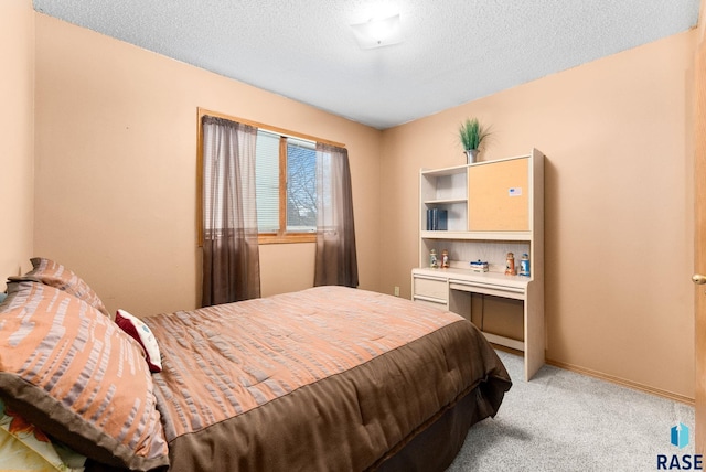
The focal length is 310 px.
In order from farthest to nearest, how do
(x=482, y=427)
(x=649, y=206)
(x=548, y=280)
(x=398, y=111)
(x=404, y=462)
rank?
(x=398, y=111) > (x=548, y=280) > (x=649, y=206) > (x=482, y=427) > (x=404, y=462)

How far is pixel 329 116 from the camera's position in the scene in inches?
144

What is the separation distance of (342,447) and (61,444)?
75cm

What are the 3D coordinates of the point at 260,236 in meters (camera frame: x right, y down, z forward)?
(-0.93, 0.01, 3.12)

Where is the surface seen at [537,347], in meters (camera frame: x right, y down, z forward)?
(1.57, 0.95, 2.64)

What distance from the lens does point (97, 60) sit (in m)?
2.24

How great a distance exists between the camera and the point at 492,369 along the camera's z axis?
176cm

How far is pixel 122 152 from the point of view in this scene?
2.35 metres

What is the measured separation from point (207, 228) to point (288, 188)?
991 mm

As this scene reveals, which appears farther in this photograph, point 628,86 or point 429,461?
point 628,86

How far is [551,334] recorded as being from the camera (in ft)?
9.09

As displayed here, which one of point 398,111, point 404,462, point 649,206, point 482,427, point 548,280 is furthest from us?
point 398,111

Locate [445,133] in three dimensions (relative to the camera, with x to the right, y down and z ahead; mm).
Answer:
(1052, -1165, 3539)

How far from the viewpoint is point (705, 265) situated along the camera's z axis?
1220 mm

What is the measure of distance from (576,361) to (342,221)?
259 centimetres

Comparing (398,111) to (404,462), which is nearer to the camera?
(404,462)

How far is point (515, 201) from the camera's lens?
2727mm

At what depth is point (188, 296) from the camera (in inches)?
105

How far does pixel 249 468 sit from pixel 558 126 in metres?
3.24

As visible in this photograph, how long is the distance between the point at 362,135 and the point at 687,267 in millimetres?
3272

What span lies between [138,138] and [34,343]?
86.7 inches

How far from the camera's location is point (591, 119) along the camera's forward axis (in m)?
2.54

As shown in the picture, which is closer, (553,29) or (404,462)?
(404,462)
